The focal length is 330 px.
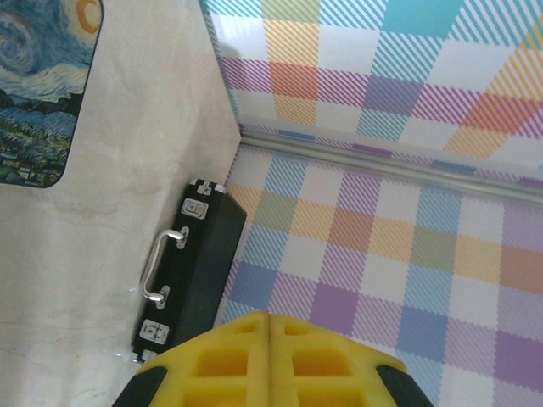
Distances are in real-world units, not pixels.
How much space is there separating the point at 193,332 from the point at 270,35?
50.6 centimetres

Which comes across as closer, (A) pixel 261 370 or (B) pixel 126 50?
(A) pixel 261 370

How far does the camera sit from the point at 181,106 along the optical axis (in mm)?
487

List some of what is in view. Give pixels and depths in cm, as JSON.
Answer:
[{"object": "black case", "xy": [195, 280], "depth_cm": 51.7}, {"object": "tin", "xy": [42, 93], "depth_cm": 18.5}]

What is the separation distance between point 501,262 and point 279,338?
785mm

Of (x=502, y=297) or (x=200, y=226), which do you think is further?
(x=502, y=297)

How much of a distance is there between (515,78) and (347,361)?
580 millimetres

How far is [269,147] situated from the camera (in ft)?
2.692

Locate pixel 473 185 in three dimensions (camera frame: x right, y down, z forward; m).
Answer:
(0.455, -0.043, 0.728)

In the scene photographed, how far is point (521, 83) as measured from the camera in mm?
485

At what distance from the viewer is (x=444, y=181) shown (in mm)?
740

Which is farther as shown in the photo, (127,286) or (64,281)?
(127,286)

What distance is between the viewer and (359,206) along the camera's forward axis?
0.762 metres

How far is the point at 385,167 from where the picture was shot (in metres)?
0.762

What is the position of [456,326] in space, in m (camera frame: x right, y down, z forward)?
(0.374, 0.240, 0.651)

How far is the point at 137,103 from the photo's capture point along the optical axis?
1.269 feet

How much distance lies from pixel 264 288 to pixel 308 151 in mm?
335

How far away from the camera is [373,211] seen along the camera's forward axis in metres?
0.754
